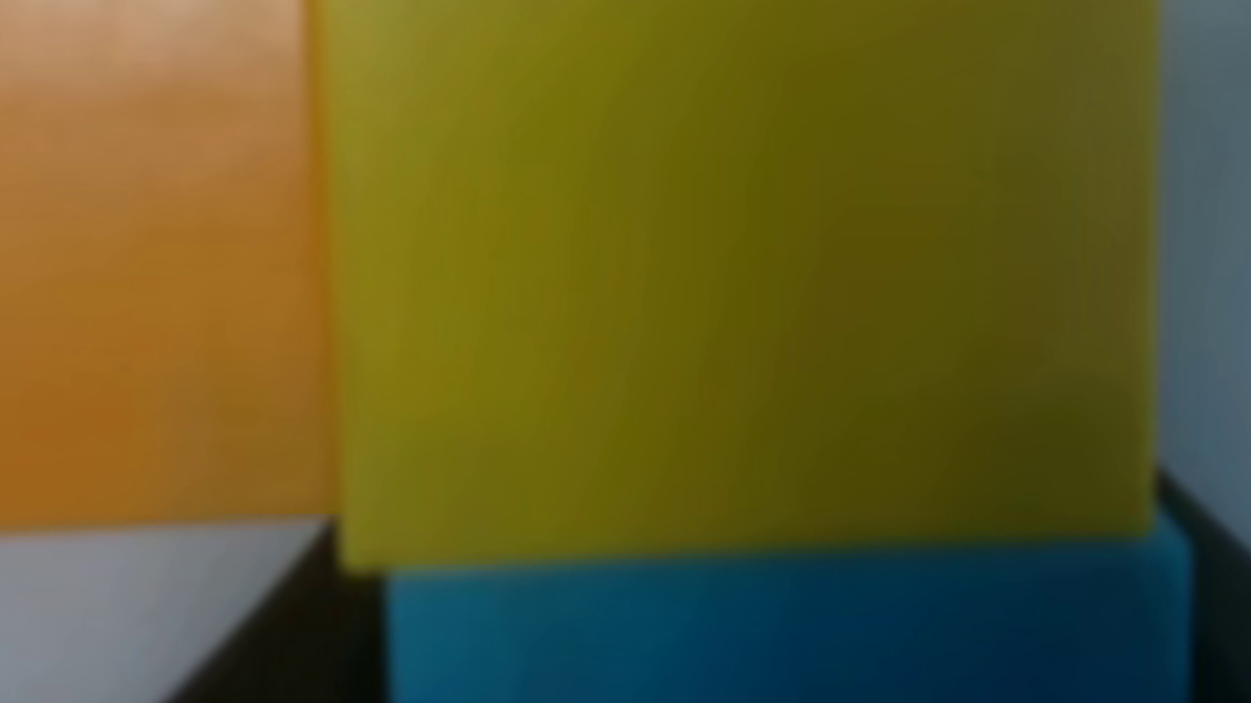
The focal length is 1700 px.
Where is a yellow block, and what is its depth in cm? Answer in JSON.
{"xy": [746, 139], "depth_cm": 8.4}
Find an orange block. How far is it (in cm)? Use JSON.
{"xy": [40, 94], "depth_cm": 8.6}
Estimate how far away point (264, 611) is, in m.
0.10
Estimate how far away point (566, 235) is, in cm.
8.5
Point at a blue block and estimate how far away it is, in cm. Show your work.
Location: (789, 659)
Edges: (388, 649), (1190, 649)
Size in pixels = 1190 − 388 = 802 px
True size ≈ 4.2 cm
Distance from the camera = focal length × true size / size in pixels = 1700 × 4.2 / 802 = 8.9 cm
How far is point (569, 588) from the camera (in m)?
0.09
